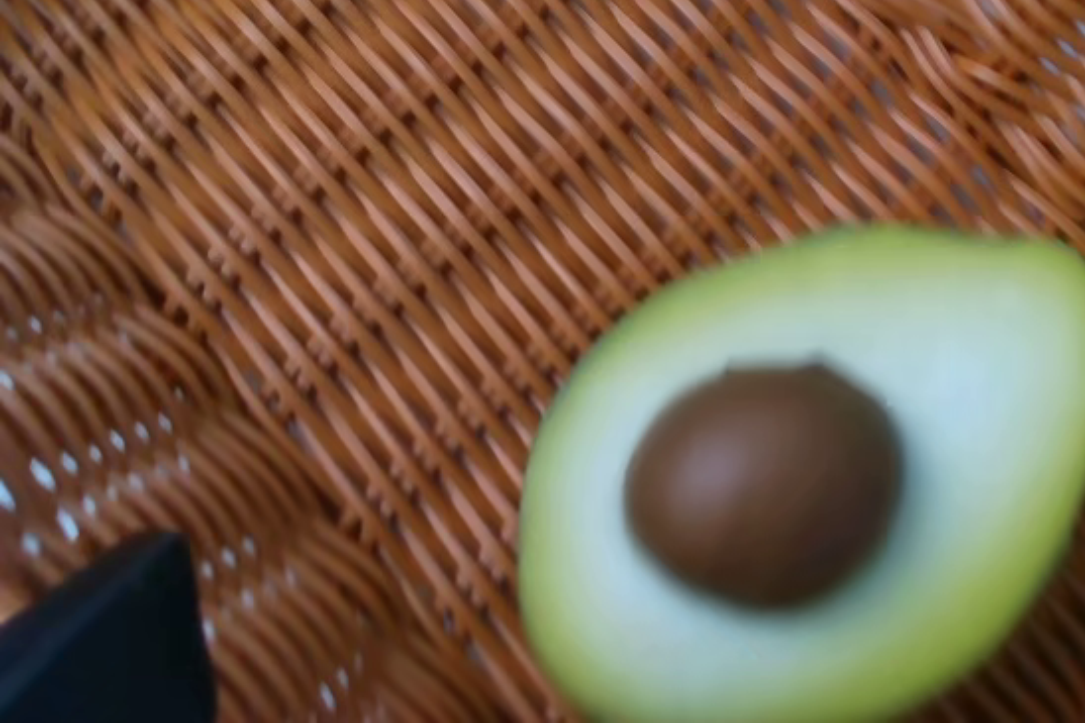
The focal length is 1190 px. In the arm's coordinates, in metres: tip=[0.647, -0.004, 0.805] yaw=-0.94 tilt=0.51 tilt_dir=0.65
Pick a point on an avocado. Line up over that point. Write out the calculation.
Avocado: pixel (832, 466)
Where the gripper would land: (669, 525)
Gap right in the image ~ 0.020 m
Gap up in the image ~ 0.007 m
Image right, in the arm's axes = (cos(yaw), sin(yaw)) = (cos(-0.94), sin(-0.94)) = (0.590, -0.808)
Image up, in the arm's axes = (-sin(yaw), cos(yaw)) = (0.808, 0.590)
Move = gap right * image right + gap up * image up = 0.020 * (0.590, -0.808) + 0.007 * (0.808, 0.590) = (0.017, -0.012) m
New position = tip + move = (0.647, -0.004) + (0.017, -0.012) = (0.664, -0.016) m
Distance to move = sqrt(0.017**2 + (-0.012)**2) = 0.021 m
Lined up before moving (within 0.02 m)? 0.021 >= 0.02, so no
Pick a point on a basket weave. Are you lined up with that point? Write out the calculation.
Basket weave: pixel (398, 70)
Where the gripper would land: (669, 525)
Gap right in the image ~ -0.047 m
Gap up in the image ~ 0.075 m
Image right, in the arm's axes = (cos(yaw), sin(yaw)) = (cos(-0.94), sin(-0.94)) = (0.590, -0.808)
Image up, in the arm's axes = (-sin(yaw), cos(yaw)) = (0.808, 0.590)
Move = gap right * image right + gap up * image up = -0.047 * (0.590, -0.808) + 0.075 * (0.808, 0.590) = (0.033, 0.082) m
New position = tip + move = (0.647, -0.004) + (0.033, 0.082) = (0.680, 0.078) m
Distance to move = sqrt(0.033**2 + 0.082**2) = 0.088 m
Lined up (within 0.02 m)? 0.088 >= 0.02, so no
